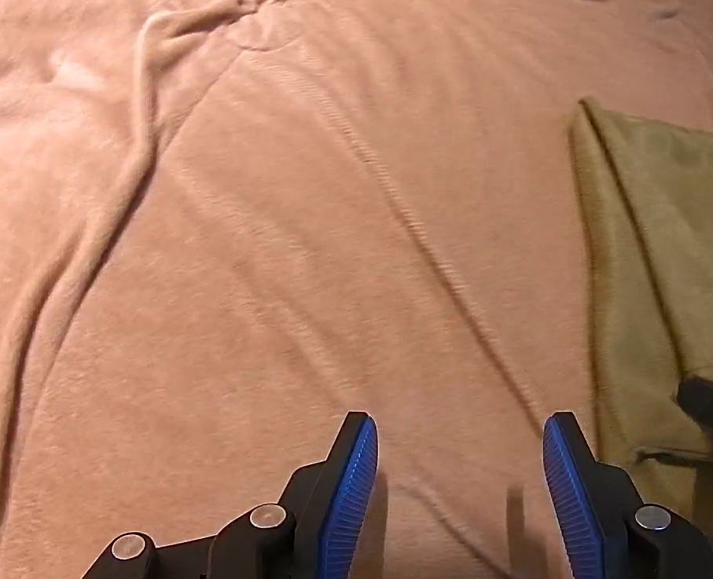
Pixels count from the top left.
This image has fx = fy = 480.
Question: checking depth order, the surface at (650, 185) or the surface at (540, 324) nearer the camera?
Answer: The surface at (540, 324)

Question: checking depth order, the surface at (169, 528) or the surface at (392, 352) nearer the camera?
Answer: The surface at (169, 528)

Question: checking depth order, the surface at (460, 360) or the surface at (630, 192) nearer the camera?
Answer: The surface at (460, 360)

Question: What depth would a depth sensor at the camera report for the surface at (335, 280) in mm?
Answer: 196mm

